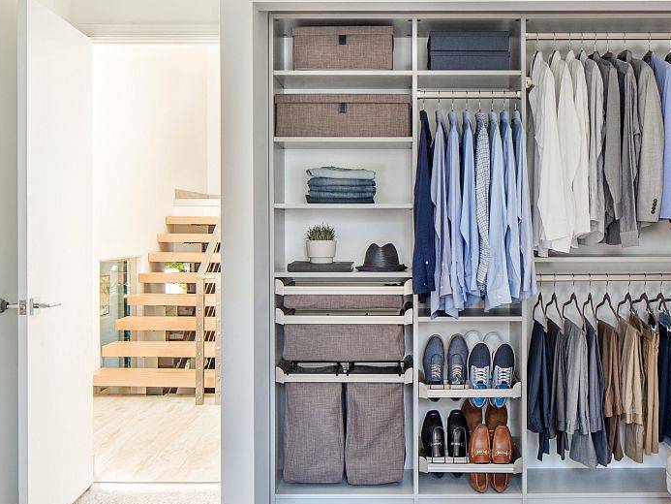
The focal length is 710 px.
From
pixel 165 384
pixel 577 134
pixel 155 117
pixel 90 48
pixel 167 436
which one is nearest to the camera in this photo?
pixel 577 134

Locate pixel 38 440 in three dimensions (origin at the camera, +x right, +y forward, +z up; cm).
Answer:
(-115, 294, -74)

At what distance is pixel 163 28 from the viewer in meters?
3.44

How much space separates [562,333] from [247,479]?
1397mm

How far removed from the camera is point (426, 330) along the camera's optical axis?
3.31 m

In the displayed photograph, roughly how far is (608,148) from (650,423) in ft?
3.76

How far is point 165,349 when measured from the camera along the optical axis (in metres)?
5.56

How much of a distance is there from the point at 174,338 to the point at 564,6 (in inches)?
165

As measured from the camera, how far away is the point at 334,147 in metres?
3.30

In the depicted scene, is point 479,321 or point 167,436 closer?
point 479,321

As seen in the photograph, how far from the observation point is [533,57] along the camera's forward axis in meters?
3.03

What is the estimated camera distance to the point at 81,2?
11.5 ft

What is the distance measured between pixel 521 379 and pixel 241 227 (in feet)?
4.27

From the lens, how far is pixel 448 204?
112 inches

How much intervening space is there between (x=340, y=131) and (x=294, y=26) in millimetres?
546

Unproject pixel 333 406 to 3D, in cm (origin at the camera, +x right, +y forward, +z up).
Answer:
(0, 306, -66)

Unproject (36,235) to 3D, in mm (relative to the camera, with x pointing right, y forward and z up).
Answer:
(-1139, 2889, 66)

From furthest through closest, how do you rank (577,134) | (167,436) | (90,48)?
(167,436), (90,48), (577,134)

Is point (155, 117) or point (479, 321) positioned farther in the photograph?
point (155, 117)

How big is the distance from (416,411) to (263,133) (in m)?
1.32

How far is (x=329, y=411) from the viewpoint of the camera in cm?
306

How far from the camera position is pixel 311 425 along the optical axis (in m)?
3.07

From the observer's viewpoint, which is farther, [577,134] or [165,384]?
[165,384]
